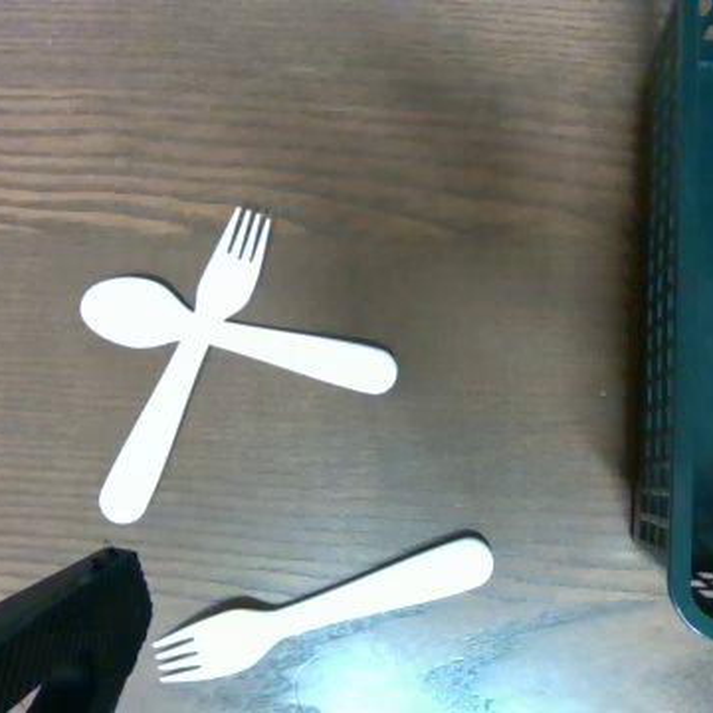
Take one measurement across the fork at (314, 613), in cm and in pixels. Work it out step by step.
Actual size ≈ 16.0 cm
Edges: (158, 666), (491, 555)
Apparent size = sqrt((491 - 158)^2 + (666 - 555)^2) = 351 px
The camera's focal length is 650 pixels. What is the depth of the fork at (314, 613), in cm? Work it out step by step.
Depth = focal length * actual size / apparent size = 650 * 16.0 / 351 = 29.6 cm
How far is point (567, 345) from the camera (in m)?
0.323
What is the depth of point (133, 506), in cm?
30.3
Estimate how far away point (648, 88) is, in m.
0.349
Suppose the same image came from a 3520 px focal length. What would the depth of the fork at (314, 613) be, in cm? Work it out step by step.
Depth = focal length * actual size / apparent size = 3520 * 16.0 / 351 = 160.5 cm
